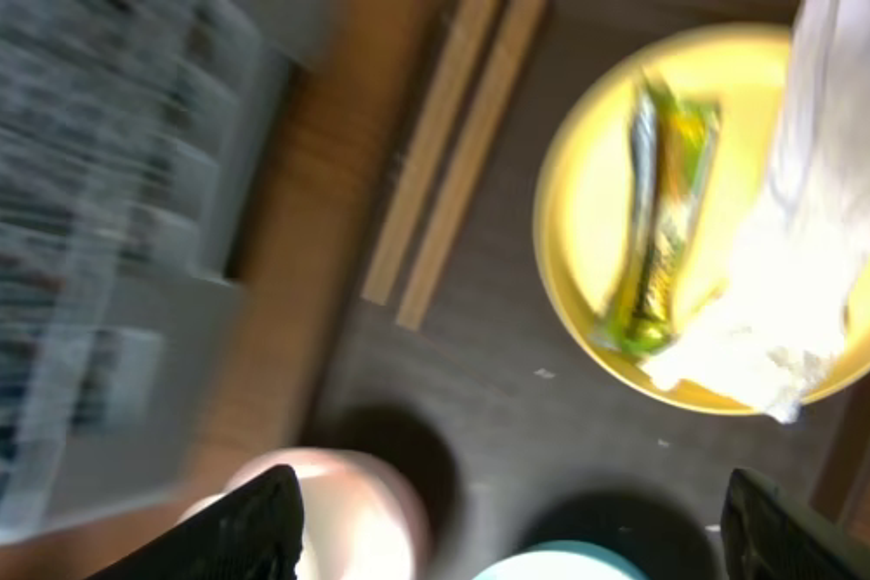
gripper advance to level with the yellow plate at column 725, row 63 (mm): 230
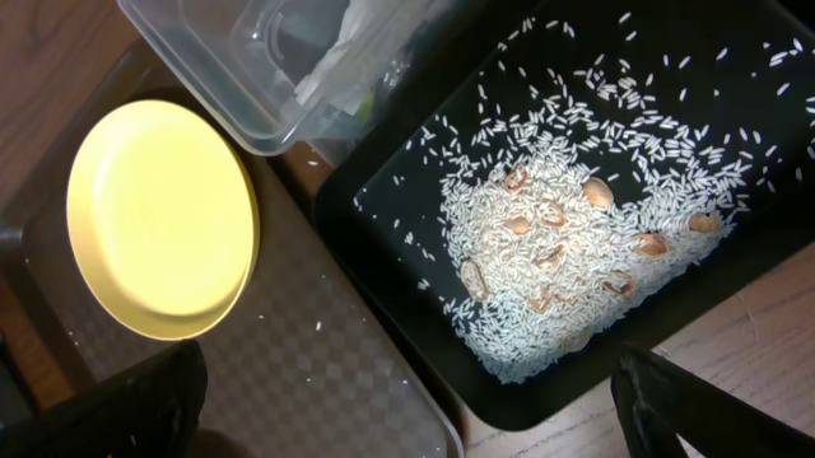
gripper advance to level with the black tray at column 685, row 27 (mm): 170
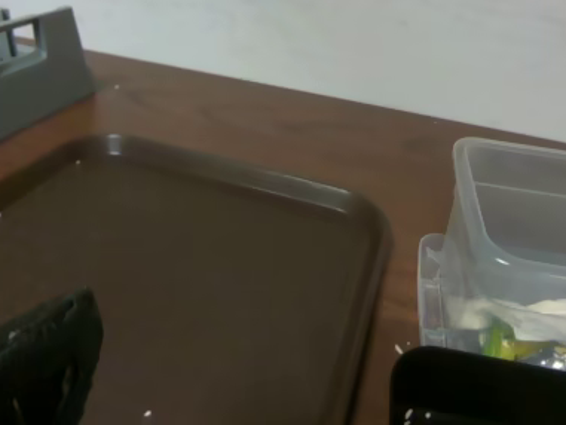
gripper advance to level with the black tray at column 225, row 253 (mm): 218
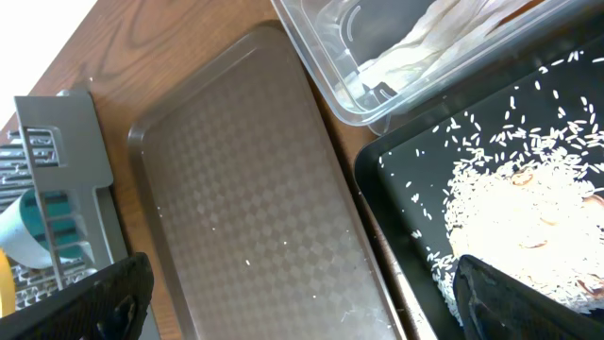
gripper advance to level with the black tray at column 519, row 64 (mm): 158
